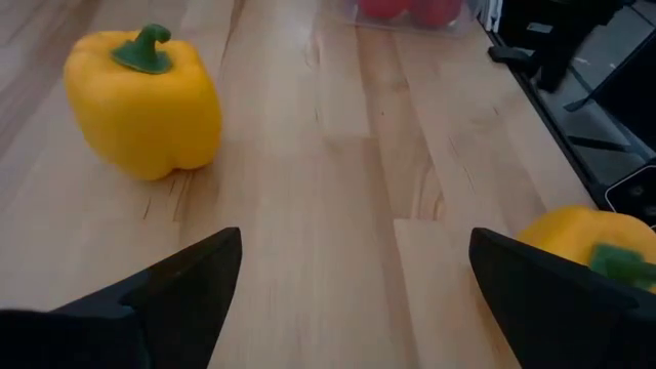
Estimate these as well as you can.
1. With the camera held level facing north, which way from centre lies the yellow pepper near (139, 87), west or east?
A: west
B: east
A
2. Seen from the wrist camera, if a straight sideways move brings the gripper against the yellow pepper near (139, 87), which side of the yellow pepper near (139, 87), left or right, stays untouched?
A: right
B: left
B
